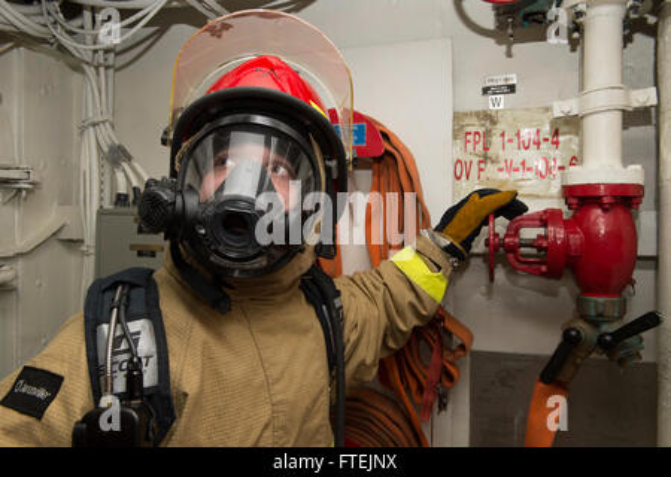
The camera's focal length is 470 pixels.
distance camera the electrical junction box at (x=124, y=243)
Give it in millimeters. approx. 1049 millimeters
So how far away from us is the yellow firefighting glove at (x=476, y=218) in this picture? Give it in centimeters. approx. 85.0 centimeters
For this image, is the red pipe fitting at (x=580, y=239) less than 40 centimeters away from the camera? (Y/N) N
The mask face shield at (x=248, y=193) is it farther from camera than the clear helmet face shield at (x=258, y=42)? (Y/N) N
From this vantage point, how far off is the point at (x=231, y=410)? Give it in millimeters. approx. 645 millimeters
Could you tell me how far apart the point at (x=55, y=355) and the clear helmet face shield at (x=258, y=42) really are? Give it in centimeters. approx. 61.0 centimeters
